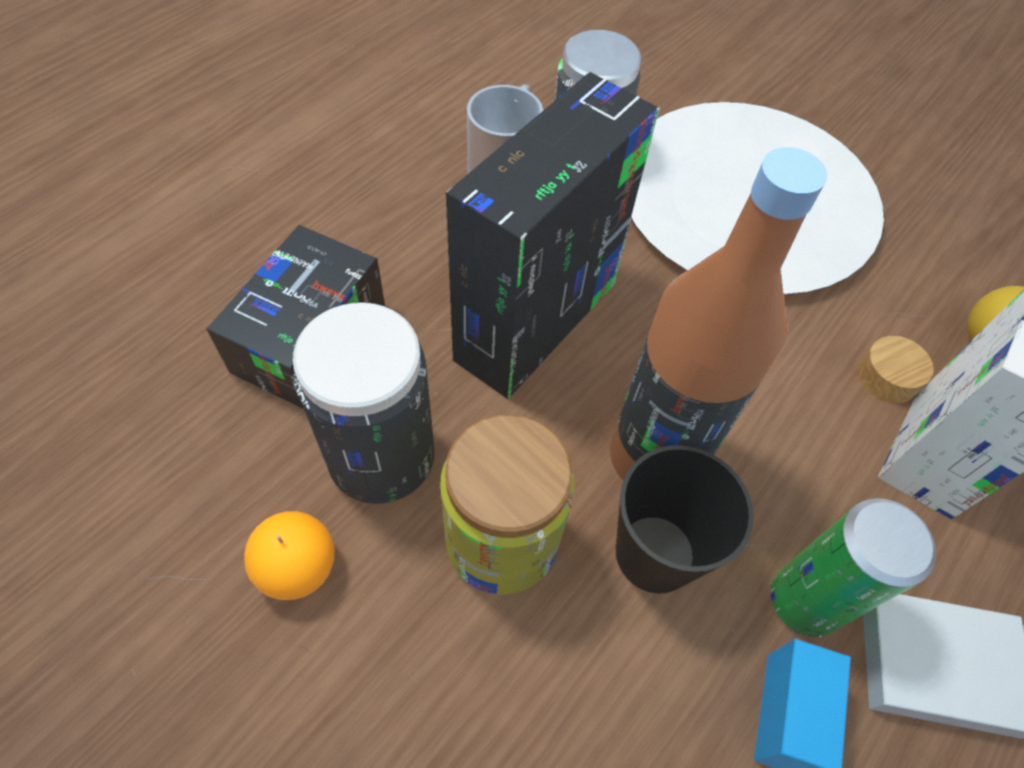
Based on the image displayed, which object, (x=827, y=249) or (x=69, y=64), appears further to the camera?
(x=69, y=64)

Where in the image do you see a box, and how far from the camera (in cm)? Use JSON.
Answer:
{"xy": [946, 664], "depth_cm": 50.5}

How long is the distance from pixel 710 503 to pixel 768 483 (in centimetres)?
9.7

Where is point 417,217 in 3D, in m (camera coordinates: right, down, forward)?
(-0.091, -0.161, 0.722)

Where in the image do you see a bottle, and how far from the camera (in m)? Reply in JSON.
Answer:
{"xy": [719, 322], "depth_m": 0.408}

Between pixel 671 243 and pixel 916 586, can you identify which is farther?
pixel 671 243

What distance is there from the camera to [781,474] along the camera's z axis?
1.962 feet

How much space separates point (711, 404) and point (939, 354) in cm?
33.5

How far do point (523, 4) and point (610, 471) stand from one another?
0.619m

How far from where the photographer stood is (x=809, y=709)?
1.504ft

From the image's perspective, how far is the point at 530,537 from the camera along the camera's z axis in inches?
17.56

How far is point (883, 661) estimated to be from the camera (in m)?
0.504

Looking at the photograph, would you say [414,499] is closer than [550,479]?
No

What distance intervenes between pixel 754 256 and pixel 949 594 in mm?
347

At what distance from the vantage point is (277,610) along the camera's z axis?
526 millimetres

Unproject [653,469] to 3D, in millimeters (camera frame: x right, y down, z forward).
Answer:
(97, 58, 512)

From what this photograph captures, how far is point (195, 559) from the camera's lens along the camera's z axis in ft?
1.777

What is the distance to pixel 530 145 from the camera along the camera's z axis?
0.495m

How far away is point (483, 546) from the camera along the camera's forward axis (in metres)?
0.452
